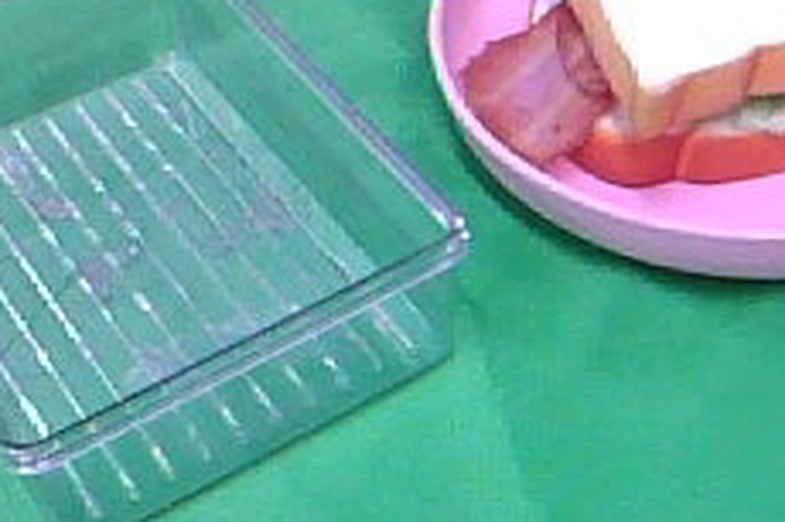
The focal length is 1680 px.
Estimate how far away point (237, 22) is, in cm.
51.8
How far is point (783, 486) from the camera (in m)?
0.443
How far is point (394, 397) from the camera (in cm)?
47.0
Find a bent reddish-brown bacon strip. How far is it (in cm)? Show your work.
Location: (537, 90)
Edges: (482, 124), (592, 60)
Size in the image = √((592 - 482)² + (124 - 60)²) = 127 px
Actual size ≈ 3.8 cm
Distance = focal length · actual size / size in the image = 1680 · 3.8 / 127 = 50.3 cm
